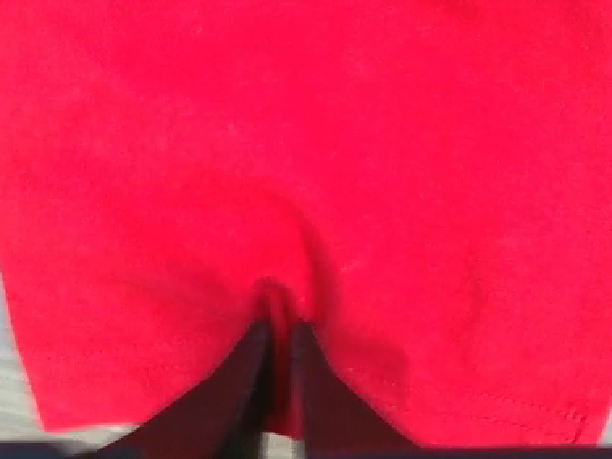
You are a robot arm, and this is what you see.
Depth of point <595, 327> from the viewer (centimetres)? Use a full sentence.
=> Looking through the camera, point <595, 327> is about 14.8 centimetres away.
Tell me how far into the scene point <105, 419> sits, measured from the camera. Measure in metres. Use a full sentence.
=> From where the picture was taken, point <105, 419> is about 0.161 metres away.
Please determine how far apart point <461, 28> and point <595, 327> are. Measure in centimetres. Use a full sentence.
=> The 3D distance between point <461, 28> and point <595, 327> comes to 7.6 centimetres.
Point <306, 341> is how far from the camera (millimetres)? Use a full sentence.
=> The depth of point <306, 341> is 128 millimetres.
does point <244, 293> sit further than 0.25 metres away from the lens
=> No
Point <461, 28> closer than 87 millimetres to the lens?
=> No
